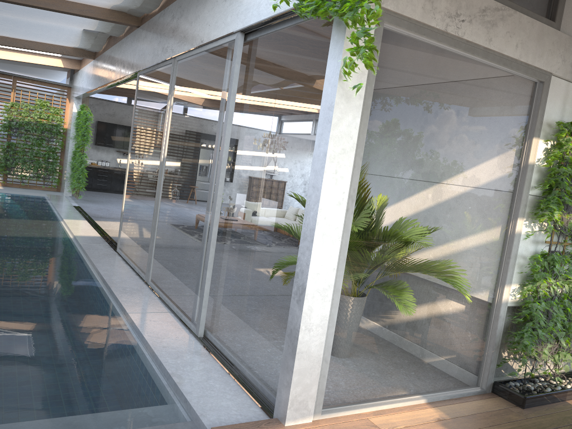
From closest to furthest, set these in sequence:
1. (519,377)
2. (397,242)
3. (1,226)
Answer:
1. (397,242)
2. (519,377)
3. (1,226)

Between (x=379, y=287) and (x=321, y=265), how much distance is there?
1.90 feet

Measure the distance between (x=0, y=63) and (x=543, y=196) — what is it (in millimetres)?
14158

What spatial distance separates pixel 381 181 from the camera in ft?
10.8

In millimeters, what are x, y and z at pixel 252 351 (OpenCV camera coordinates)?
(-257, 1040, 3773)

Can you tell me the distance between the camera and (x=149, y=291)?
18.9 feet

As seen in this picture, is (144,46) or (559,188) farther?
(144,46)

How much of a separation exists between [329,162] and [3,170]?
1351 cm

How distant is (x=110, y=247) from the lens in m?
7.89

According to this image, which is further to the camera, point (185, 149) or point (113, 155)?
point (113, 155)

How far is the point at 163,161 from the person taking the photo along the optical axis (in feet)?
19.3

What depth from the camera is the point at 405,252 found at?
11.4 feet

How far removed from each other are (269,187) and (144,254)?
3.12 meters

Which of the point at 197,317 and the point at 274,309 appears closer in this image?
the point at 274,309

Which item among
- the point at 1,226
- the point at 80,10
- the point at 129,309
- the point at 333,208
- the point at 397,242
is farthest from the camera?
the point at 1,226

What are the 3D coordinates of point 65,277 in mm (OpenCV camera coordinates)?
(-2675, 768, 5999)

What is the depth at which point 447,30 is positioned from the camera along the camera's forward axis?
10.8 feet

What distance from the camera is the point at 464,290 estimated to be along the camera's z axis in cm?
386

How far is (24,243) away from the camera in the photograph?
7.53m

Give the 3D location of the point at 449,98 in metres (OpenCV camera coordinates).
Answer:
(1.15, -0.81, 3.47)

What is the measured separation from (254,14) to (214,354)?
2.81 meters

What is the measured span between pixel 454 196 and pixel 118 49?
7.17m

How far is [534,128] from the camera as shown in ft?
12.9
